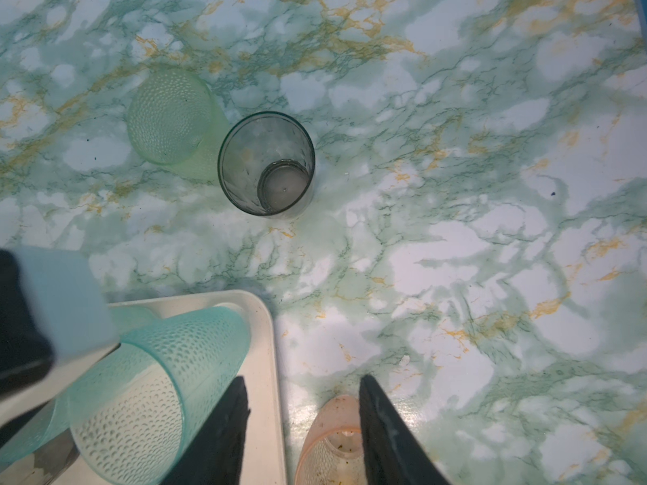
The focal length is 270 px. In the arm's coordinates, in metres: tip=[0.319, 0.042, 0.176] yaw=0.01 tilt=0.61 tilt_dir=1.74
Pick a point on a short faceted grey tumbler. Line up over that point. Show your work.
Short faceted grey tumbler: at (273, 169)
Spot straight below the gripper: (315, 319)
Error right in the picture ≈ -0.043 m
Error up in the picture ≈ 0.138 m
Picture right, in the arm's axes = (cos(yaw), sin(yaw)) = (cos(0.01), sin(0.01)) = (1.000, 0.010)
Picture up, in the arm's axes = (-sin(yaw), cos(yaw)) = (-0.010, 1.000)
Move = error right × picture right + error up × picture up = -0.043 × (1.000, 0.010) + 0.138 × (-0.010, 1.000) = (-0.044, 0.138) m
Target = tip + move = (0.319, 0.042) + (-0.044, 0.138) = (0.275, 0.180) m
Distance to move = √((-0.044)² + 0.138²) = 0.145 m
Already lined up (within 0.02 m)? 0.145 ≥ 0.02, so no
